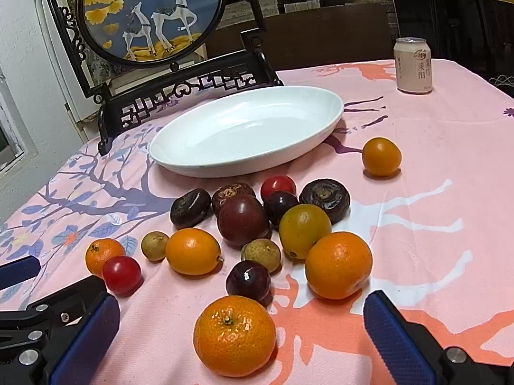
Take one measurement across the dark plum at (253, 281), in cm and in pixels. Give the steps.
Real size ≈ 2.7 cm
Opposite edges: (229, 273), (271, 288)
Apparent size = √((271 − 229)² + (288 − 273)²) = 45 px
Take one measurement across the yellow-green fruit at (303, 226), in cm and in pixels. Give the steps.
Real size ≈ 3.7 cm
Opposite edges: (283, 248), (321, 208)
Apparent size = √((321 − 283)² + (248 − 208)²) = 55 px
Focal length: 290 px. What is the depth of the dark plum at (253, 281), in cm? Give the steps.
Depth = focal length × real size ÷ apparent size = 290 × 2.7 ÷ 45 = 17.4 cm
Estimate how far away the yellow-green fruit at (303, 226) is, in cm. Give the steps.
Depth = focal length × real size ÷ apparent size = 290 × 3.7 ÷ 55 = 19.5 cm
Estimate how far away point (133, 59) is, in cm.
51.1
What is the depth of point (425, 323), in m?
0.135
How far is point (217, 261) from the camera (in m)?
0.211
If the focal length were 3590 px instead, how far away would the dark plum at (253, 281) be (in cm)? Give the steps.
Depth = focal length × real size ÷ apparent size = 3590 × 2.7 ÷ 45 = 215.4 cm
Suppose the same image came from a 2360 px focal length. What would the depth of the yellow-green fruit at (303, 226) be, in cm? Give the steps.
Depth = focal length × real size ÷ apparent size = 2360 × 3.7 ÷ 55 = 158.8 cm
